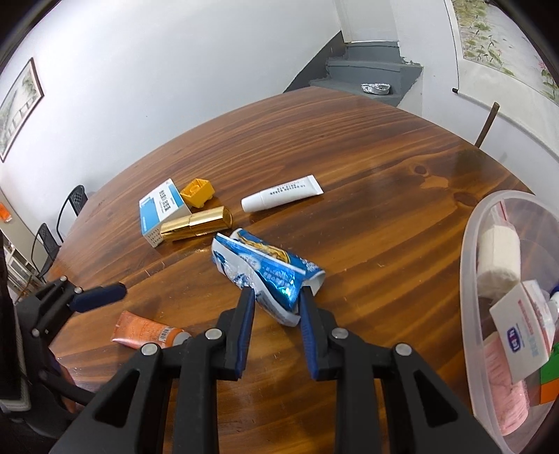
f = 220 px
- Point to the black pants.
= not found
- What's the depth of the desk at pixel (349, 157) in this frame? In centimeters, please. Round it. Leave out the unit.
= 24
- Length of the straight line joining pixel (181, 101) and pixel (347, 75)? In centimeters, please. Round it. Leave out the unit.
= 135
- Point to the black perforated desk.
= not in the image
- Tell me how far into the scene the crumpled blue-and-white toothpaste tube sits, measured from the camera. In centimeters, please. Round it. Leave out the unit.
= 13
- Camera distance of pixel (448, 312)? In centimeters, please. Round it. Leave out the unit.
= 10
